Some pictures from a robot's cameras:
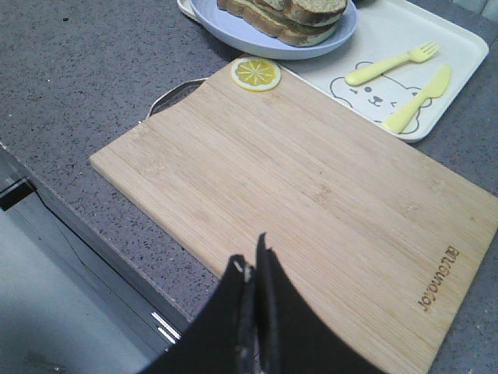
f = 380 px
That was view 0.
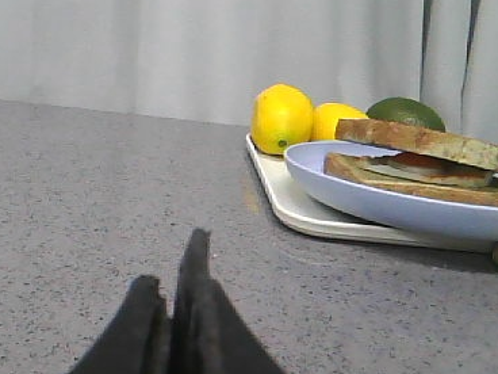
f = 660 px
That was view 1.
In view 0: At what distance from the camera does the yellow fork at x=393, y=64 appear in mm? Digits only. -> 492
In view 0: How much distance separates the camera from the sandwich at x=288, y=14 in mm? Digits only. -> 457
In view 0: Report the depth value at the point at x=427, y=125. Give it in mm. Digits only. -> 442
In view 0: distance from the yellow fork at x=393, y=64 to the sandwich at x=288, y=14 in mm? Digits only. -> 150
